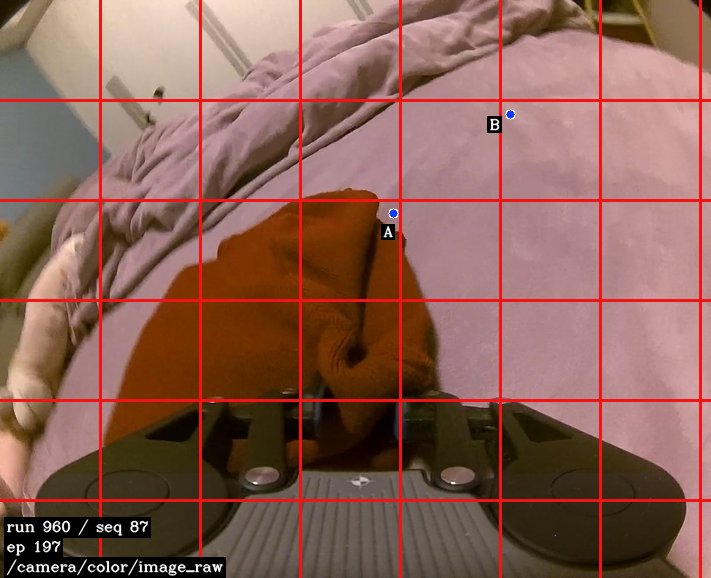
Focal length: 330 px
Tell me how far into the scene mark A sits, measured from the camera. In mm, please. 259
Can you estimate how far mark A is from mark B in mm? 158
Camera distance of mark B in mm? 257
